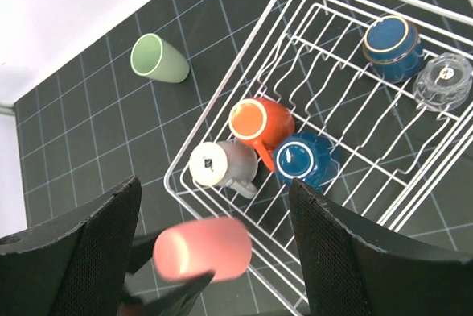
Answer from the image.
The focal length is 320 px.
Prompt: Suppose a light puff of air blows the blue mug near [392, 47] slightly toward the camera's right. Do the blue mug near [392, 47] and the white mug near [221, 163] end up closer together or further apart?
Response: further apart

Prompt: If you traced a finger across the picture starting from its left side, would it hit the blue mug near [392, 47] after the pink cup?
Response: yes

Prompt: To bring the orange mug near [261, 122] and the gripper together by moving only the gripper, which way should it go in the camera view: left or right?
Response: right

